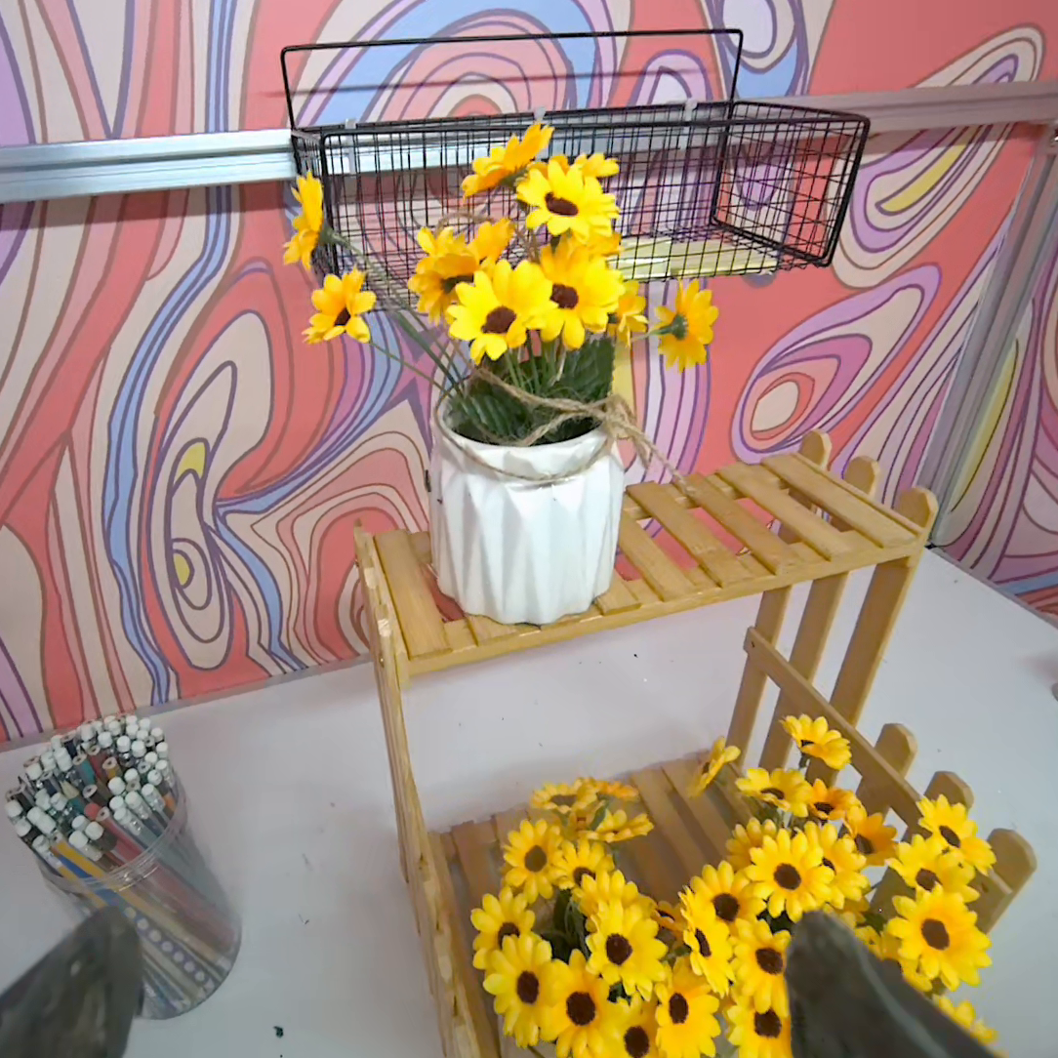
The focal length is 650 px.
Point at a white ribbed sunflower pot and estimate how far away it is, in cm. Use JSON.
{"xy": [521, 534], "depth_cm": 27.4}
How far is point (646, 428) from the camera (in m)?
0.732
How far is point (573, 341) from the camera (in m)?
0.244
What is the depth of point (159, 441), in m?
0.579
